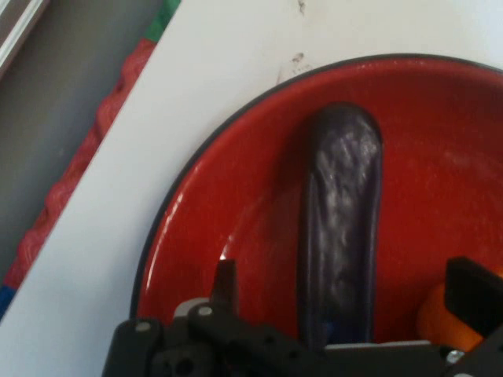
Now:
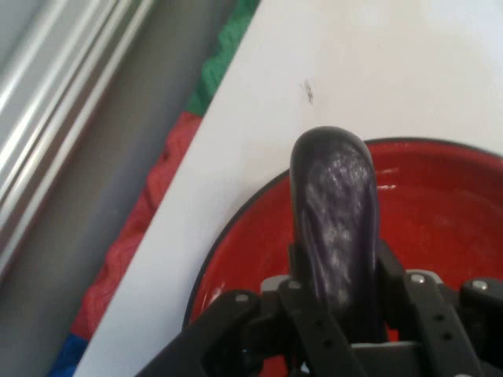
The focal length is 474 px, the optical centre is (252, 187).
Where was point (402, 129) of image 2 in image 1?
[410, 50]
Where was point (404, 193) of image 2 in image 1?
[414, 127]
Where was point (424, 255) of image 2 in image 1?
[428, 201]
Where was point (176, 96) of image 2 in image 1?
[133, 19]
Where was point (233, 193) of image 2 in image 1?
[203, 119]
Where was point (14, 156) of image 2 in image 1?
out of view
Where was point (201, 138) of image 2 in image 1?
[164, 49]
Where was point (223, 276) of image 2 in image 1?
[187, 218]
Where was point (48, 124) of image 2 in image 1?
out of view
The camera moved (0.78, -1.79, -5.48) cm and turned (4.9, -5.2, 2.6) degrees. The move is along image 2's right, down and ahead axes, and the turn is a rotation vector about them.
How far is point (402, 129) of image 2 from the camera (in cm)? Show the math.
Match in image 1: (410, 50)
Lens distortion: small
Corrected for the turn = (410, 50) rotated by (-4.9, 5.2, -2.6) degrees = (450, 81)
Disparity in x = 450 - 402 = 48 px
Pixels from centre = 450 - 252 = 198 px
Depth = (focal length * move right - pixels from centre * move ahead) / disparity = (474 * 0.78 - 198 * (-5.48)) / 48 = (369.72 - (-1085.04)) / 48 = 1454.76 / 48 = 30.3 cm
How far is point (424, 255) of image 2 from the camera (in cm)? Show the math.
Match in image 1: (428, 201)
Lens distortion: small
Corrected for the turn = (428, 201) rotated by (-4.9, 5.2, -2.6) degrees = (481, 234)
Disparity in x = 481 - 424 = 57 px
Pixels from centre = 481 - 252 = 229 px
Depth = (focal length * move right - pixels from centre * move ahead) / disparity = (474 * 0.78 - 229 * (-5.48)) / 57 = (369.72 - (-1254.92)) / 57 = 1624.64 / 57 = 28.5 cm
